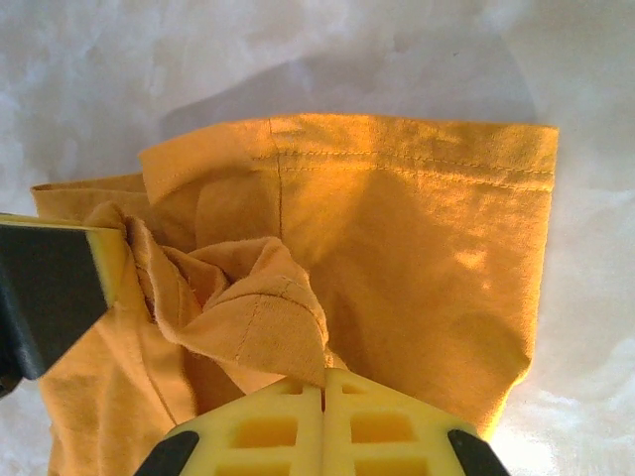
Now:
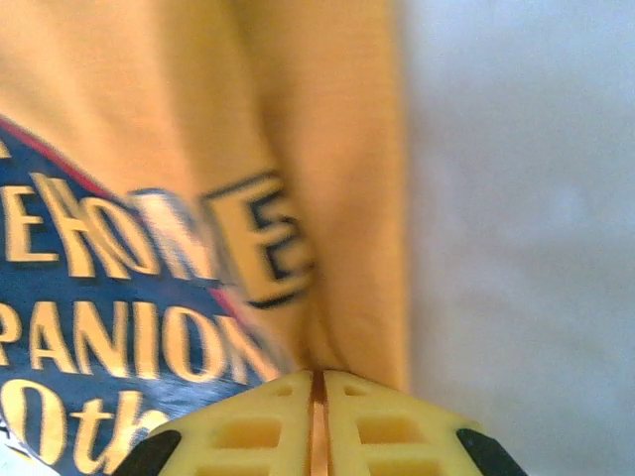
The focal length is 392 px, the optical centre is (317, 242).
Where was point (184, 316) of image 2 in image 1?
out of view
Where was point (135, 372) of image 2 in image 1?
out of view
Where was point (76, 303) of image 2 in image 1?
out of view
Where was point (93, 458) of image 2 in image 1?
out of view
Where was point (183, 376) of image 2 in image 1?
out of view
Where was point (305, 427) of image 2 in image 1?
on the gripper
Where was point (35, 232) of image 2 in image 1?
out of view
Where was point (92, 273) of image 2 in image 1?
out of view
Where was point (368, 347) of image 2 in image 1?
out of view
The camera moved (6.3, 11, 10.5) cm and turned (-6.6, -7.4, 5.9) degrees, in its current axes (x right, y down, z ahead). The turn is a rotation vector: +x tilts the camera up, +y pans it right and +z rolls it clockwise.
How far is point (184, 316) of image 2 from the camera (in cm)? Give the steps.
Same point in image 1: out of view, so can't triangulate
Depth by eye ≈ 9.9 cm
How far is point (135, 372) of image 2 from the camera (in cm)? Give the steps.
Same point in image 1: out of view, so can't triangulate
Depth by eye ≈ 10.8 cm
